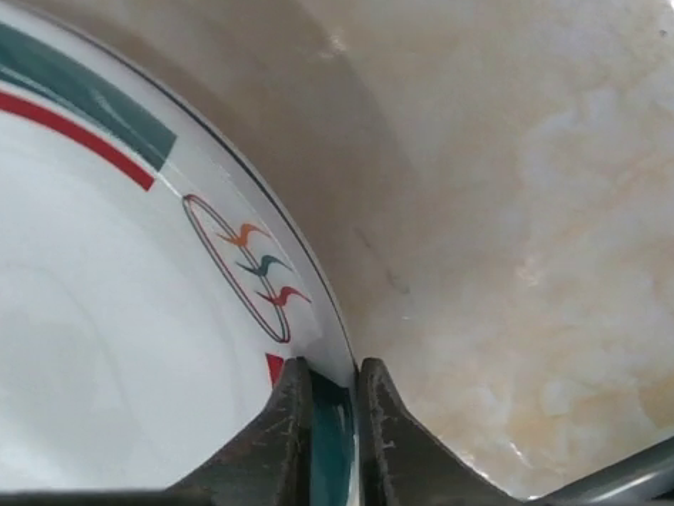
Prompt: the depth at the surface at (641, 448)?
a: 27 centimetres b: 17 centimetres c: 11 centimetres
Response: b

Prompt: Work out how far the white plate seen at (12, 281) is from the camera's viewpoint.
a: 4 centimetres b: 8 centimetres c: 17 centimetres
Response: c

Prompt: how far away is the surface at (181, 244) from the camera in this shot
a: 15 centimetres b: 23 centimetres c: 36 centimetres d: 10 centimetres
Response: a

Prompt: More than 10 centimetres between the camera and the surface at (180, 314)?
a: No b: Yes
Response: b

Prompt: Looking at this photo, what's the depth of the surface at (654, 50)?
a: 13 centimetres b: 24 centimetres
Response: a

